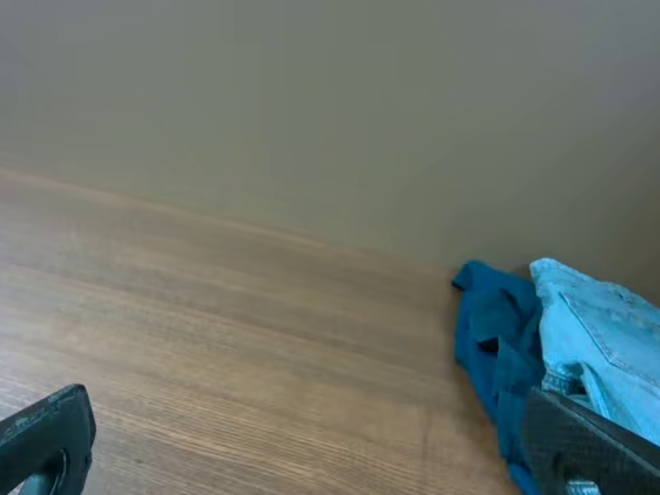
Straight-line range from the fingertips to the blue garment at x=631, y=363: 42.3 cm.
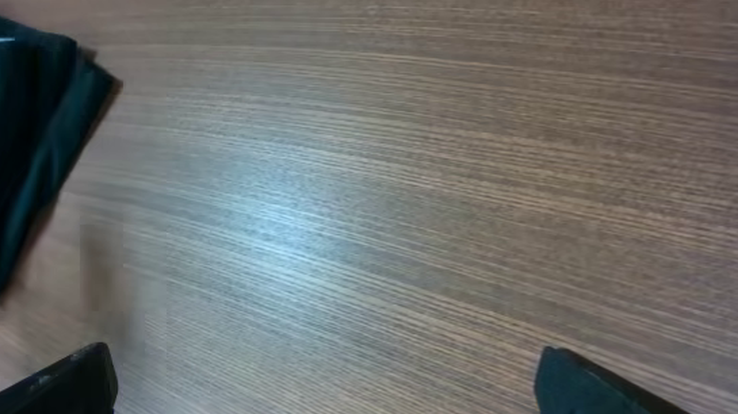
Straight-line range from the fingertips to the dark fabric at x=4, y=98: 42.8 cm.
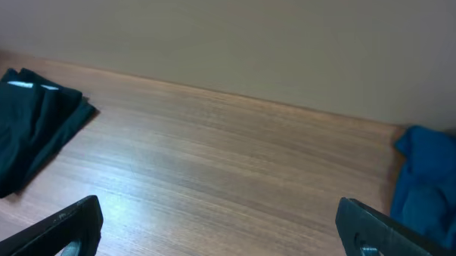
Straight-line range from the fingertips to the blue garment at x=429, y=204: 41.4 cm.
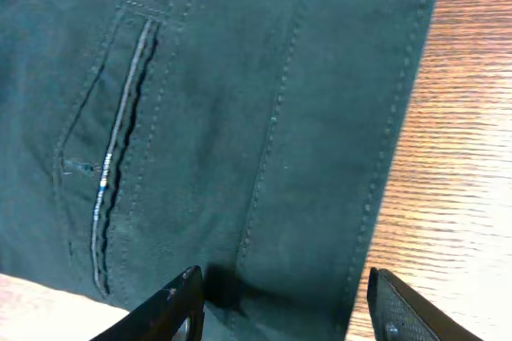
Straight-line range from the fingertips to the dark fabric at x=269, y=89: 6.0 cm.
